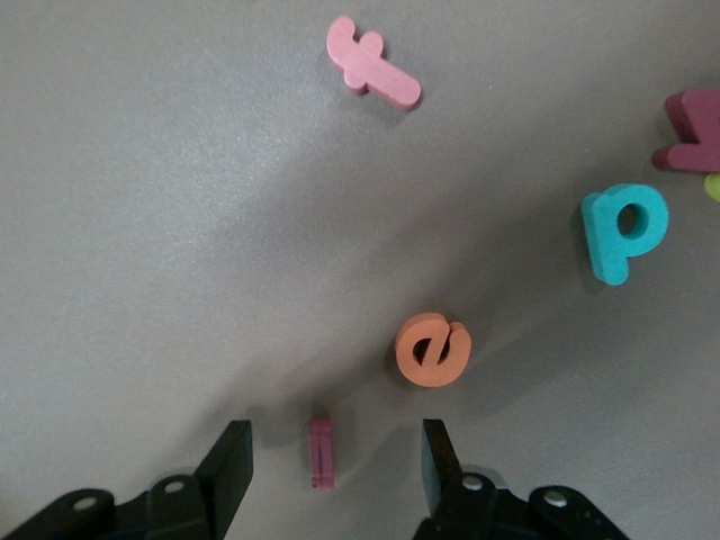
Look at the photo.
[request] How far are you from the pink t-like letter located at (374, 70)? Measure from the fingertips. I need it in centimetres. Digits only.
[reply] 12.9
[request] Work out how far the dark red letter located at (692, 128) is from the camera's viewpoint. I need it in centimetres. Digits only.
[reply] 13.7
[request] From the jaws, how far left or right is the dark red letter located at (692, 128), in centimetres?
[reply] right by 11.5
